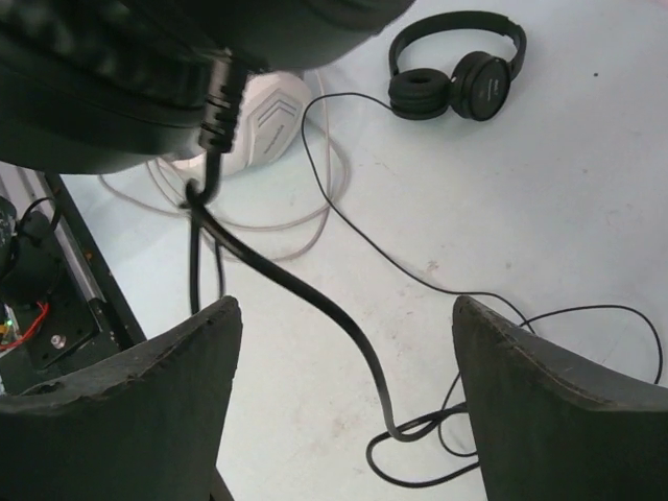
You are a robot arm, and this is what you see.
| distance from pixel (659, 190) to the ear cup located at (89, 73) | 0.498 m |
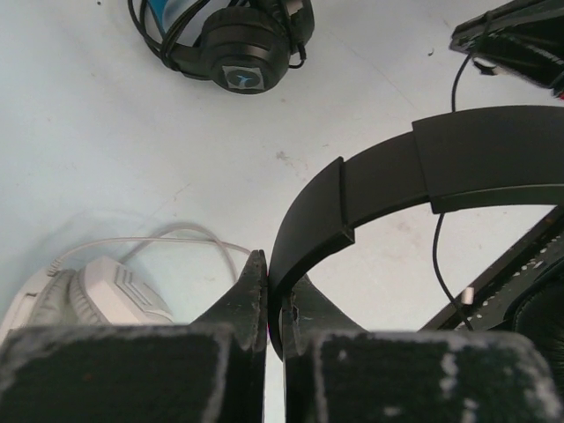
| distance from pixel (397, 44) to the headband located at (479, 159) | 0.475 m |
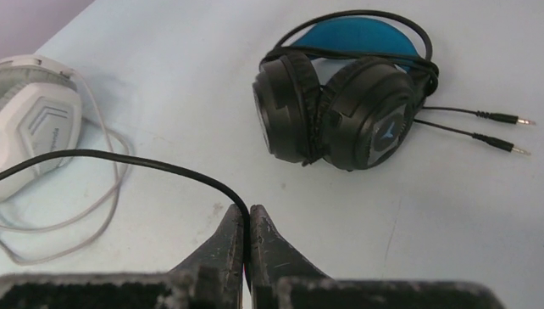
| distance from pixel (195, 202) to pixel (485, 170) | 0.279 m |
